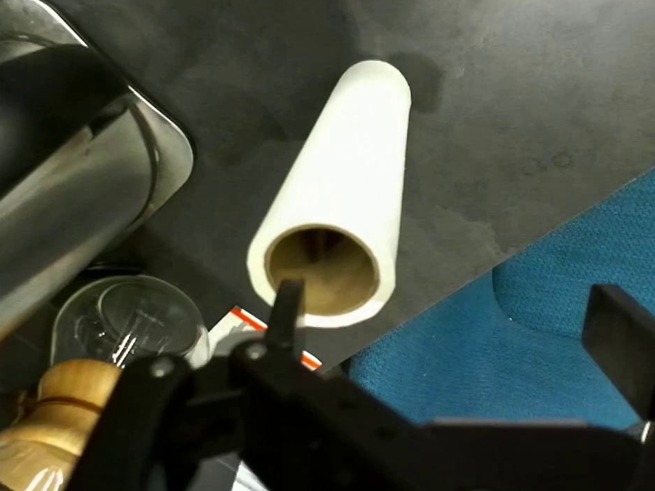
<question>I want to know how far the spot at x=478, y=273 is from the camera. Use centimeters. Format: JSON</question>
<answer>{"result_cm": 41.1}</answer>
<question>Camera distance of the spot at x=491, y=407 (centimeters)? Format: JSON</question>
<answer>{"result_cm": 101.7}</answer>
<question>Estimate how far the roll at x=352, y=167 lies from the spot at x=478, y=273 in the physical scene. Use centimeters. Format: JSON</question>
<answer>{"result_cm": 24.6}</answer>
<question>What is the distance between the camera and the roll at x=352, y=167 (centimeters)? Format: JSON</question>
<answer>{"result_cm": 19.8}</answer>
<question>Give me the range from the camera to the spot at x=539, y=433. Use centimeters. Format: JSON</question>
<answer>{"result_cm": 9.1}</answer>
